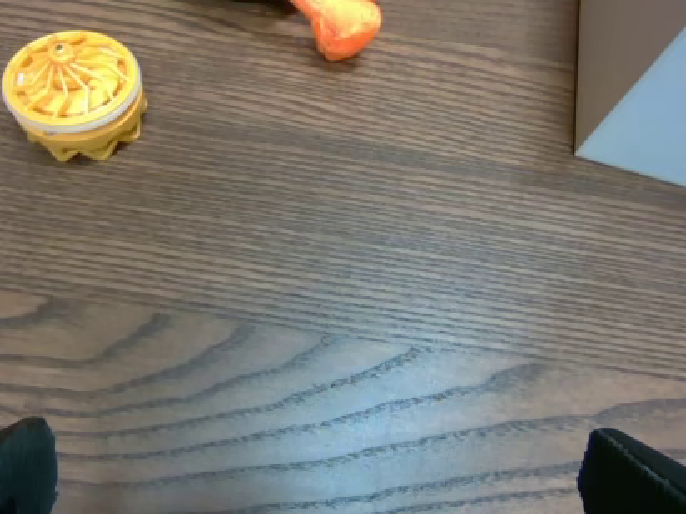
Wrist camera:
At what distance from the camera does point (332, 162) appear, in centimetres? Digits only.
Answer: 23.3
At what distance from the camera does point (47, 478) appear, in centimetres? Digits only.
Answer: 9.1
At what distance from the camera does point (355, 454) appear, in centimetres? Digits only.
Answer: 18.2
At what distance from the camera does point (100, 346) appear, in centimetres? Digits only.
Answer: 18.4
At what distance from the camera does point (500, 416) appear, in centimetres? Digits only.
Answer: 19.5
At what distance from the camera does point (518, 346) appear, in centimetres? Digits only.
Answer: 20.9
